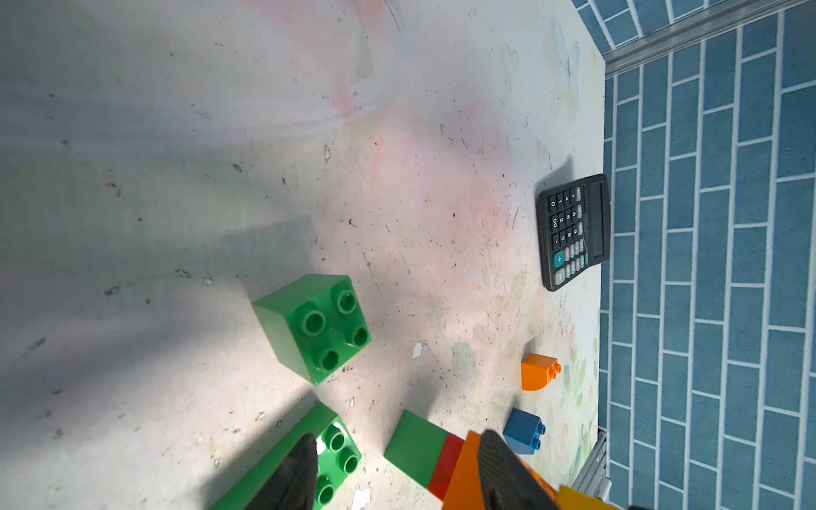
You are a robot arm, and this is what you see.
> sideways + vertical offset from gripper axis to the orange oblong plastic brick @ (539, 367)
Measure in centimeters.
right: 15.6 centimeters, down: 14.1 centimeters
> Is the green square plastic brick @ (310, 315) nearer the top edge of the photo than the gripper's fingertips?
yes
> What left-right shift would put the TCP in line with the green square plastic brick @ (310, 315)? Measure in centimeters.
left: 3.4 centimeters
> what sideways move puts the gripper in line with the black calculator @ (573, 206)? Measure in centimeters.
right: 22.7 centimeters
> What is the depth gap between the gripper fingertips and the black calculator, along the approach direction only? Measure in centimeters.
30.4 centimeters
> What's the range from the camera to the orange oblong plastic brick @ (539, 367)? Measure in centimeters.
31.5 centimeters
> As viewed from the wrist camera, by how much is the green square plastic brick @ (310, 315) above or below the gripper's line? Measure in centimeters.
up: 2.4 centimeters
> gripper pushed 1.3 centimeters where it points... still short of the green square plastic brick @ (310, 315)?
yes
